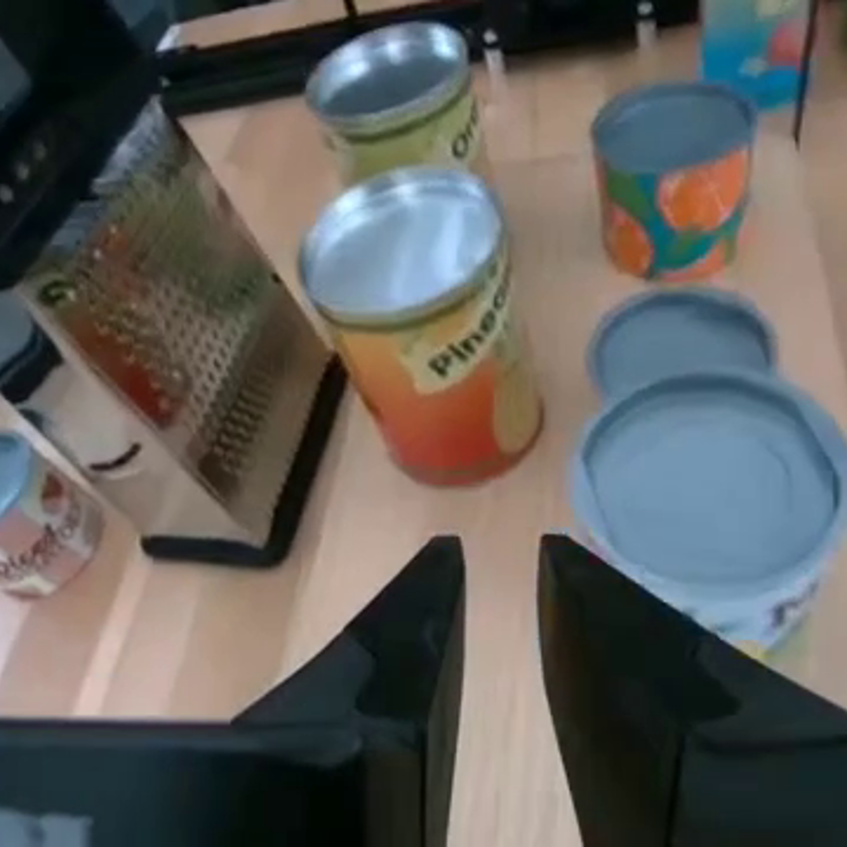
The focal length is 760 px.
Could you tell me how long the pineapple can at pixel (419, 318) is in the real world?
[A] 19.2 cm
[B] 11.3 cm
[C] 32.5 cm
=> B
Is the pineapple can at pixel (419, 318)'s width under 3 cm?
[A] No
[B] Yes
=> A
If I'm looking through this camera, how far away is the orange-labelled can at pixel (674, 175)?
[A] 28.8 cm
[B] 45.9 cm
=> A
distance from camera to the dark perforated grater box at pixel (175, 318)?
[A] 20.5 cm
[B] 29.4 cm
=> B
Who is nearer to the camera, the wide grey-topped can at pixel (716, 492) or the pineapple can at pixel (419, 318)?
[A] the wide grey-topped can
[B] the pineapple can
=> A
